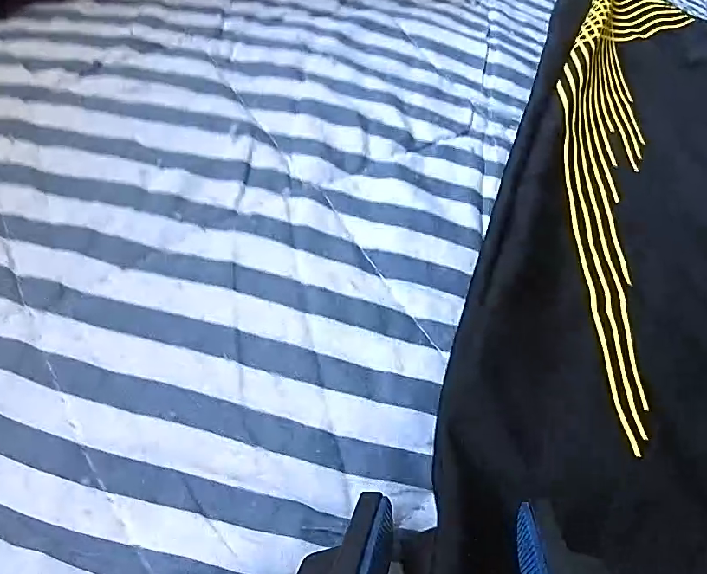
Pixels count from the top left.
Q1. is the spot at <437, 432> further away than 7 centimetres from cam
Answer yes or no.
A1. yes

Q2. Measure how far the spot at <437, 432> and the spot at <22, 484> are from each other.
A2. 11.6 centimetres

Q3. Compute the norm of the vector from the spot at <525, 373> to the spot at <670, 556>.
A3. 7.8 centimetres

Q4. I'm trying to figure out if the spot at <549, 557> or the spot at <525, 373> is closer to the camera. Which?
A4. the spot at <549, 557>

